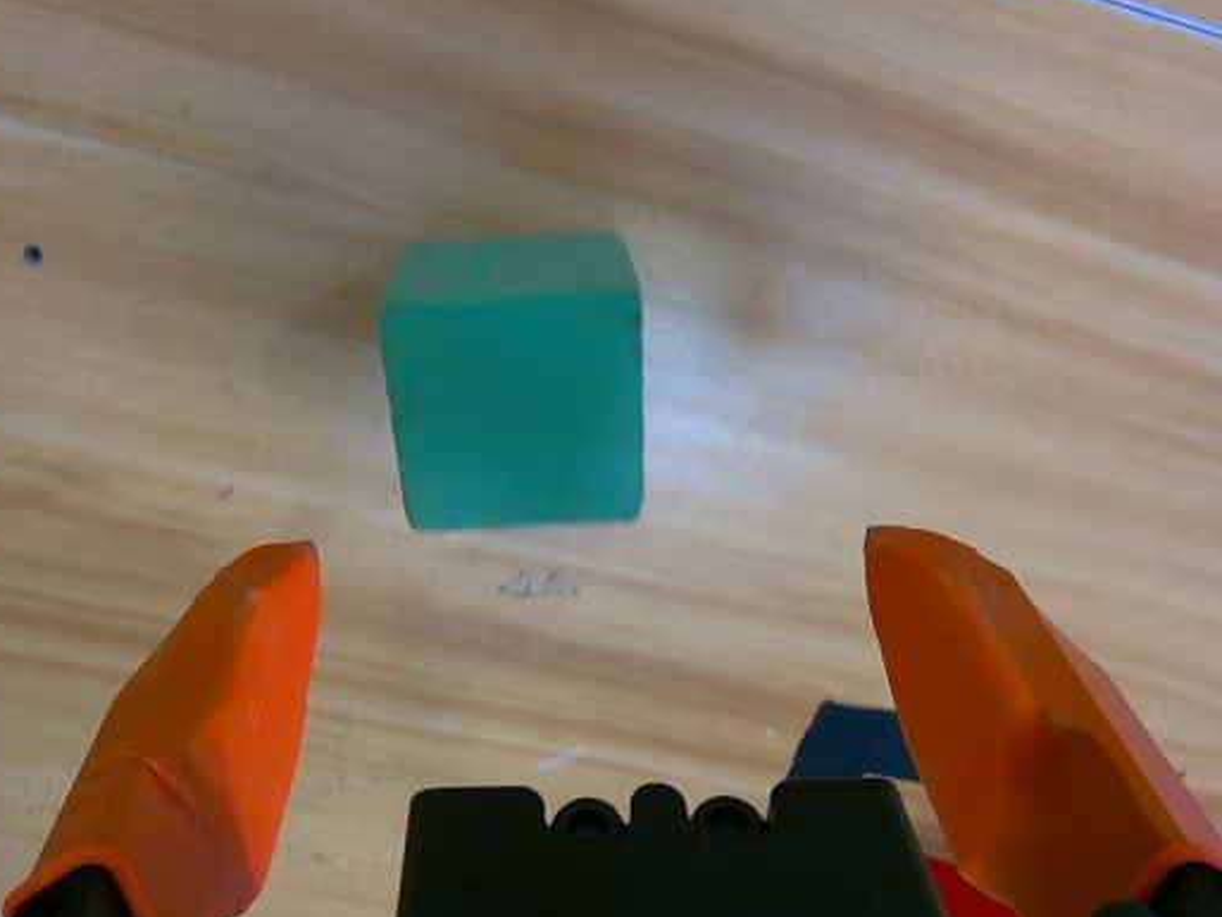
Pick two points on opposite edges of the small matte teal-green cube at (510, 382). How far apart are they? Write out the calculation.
Real size ≈ 4.0 cm
Opposite edges: (386, 390), (641, 375)
Size in the image = √((641 - 386)² + (390 - 375)²) = 255 px
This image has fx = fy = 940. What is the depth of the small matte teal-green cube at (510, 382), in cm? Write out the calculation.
Depth = focal length · real size / size in the image = 940 · 4.0 / 255 = 14.7 cm
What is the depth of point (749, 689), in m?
0.229
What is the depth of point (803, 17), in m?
0.159
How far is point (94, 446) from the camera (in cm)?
19.6
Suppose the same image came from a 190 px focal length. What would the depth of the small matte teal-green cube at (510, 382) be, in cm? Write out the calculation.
Depth = focal length · real size / size in the image = 190 · 4.0 / 255 = 3.0 cm
